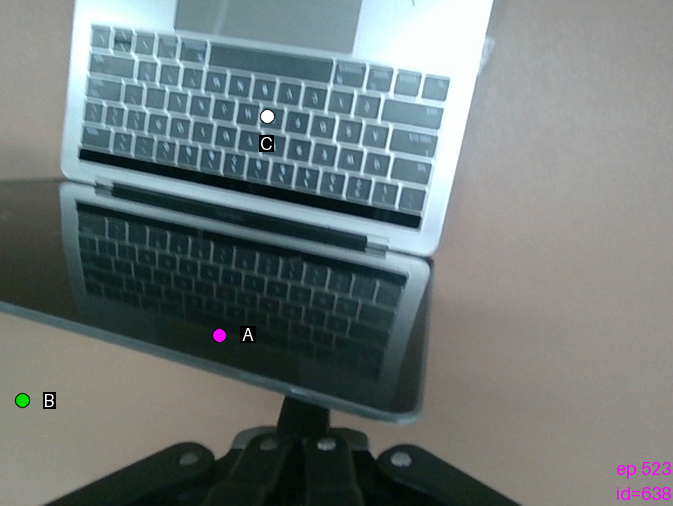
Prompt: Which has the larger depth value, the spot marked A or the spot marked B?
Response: spot marked B

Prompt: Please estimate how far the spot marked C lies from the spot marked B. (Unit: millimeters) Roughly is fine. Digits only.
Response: 334

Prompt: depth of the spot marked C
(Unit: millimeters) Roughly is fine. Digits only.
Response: 321

